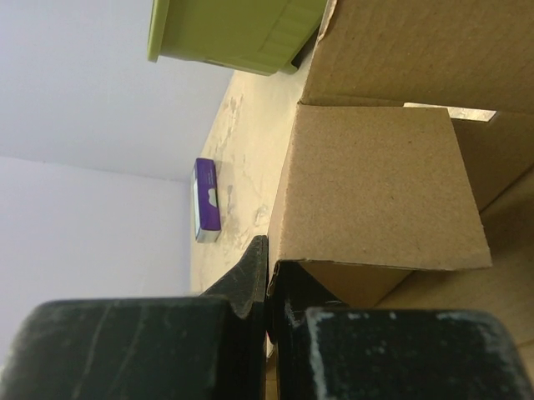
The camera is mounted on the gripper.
Query: Is the plain brown cardboard paper box at pixel (375,196) more or less of a hazard to an arm working on the left side of the view than to one on the right?
Result: less
Query: Should a rope on the plain brown cardboard paper box at pixel (375,196) be pulled rightwards to centre it in the frame?
Result: no
